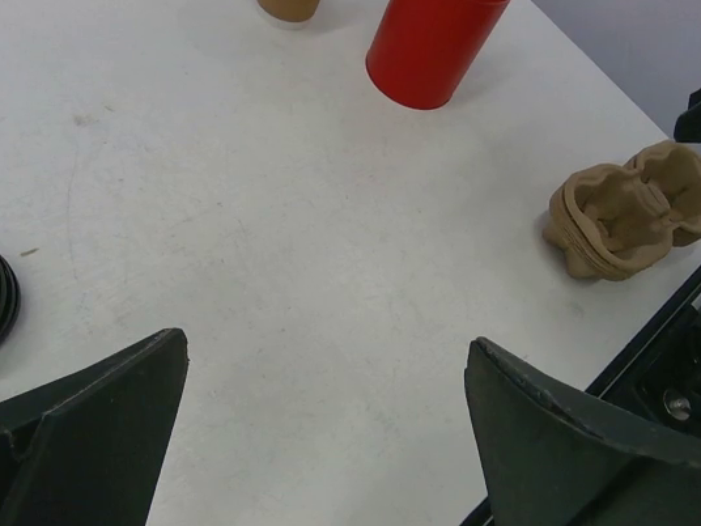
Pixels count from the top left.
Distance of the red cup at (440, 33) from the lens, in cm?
That's 47.9 cm.

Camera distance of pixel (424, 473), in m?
Pixel (424, 473) sits about 0.378 m away.

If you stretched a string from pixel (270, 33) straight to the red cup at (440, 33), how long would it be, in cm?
Roughly 18.1 cm.

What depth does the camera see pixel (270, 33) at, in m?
It's about 0.545 m away.

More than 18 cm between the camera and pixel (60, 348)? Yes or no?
yes

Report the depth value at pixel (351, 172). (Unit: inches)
Approximately 19.3 in.

